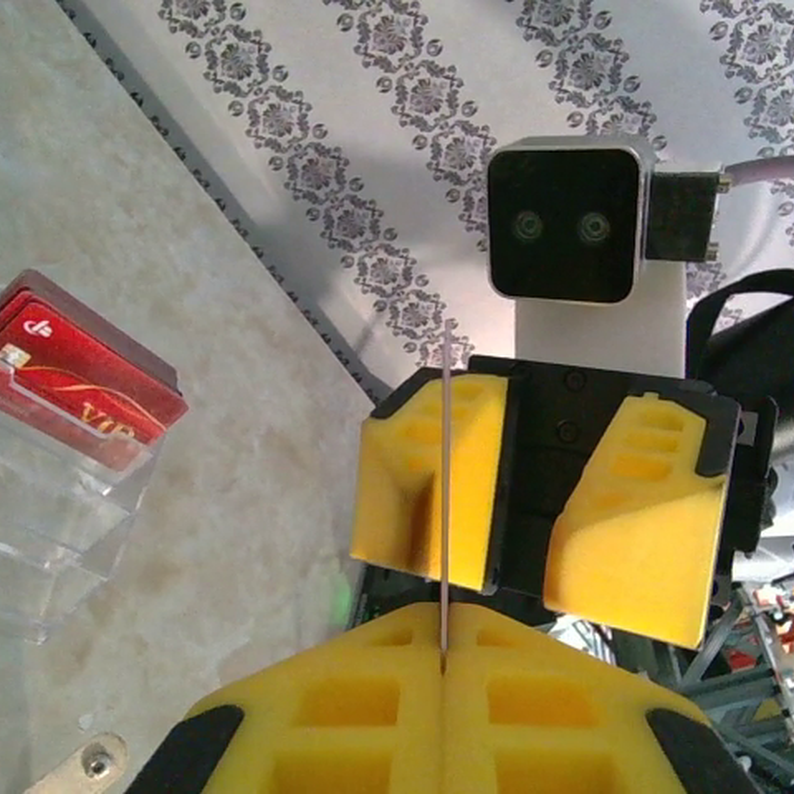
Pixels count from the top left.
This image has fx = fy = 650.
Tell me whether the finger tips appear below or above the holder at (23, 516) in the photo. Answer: In the photo, the finger tips are below the holder at (23, 516).
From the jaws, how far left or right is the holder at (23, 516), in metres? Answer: Measured sideways from the fingers, the position of the holder at (23, 516) is 0.204 metres left.
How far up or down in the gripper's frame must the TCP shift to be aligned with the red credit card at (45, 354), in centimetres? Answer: The up/down move of the end effector in its own frame that lines it up with the red credit card at (45, 354) is 3.7 centimetres down.
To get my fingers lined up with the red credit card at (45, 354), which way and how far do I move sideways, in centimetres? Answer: Taken left-right from the claw, the red credit card at (45, 354) is located 18.0 centimetres left.
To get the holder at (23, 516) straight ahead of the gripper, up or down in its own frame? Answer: To aim directly at the holder at (23, 516), the end effector must shift, in its own frame, down.
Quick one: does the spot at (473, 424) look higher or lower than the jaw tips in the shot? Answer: In the shot, the spot at (473, 424) appears higher than the jaw tips.
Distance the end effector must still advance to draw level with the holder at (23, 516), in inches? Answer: Depth-wise, along the approach, the holder at (23, 516) lies in front of the fingers by 7.4 inches.
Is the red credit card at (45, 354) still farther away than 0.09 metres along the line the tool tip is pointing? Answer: yes
